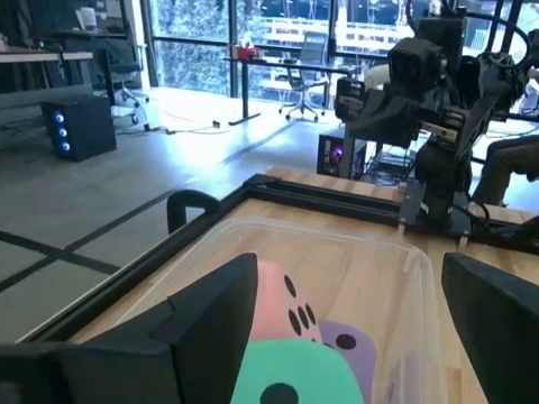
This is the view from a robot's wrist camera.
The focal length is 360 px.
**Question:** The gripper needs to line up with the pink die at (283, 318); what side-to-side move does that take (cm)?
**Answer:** Left: 3.3 centimeters.

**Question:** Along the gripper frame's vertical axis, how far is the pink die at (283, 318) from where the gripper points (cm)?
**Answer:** Down: 7.8 centimeters.

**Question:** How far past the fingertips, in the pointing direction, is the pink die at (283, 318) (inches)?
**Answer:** Approximately 3.1 inches.

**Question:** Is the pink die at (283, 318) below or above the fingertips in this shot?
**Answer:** Below.

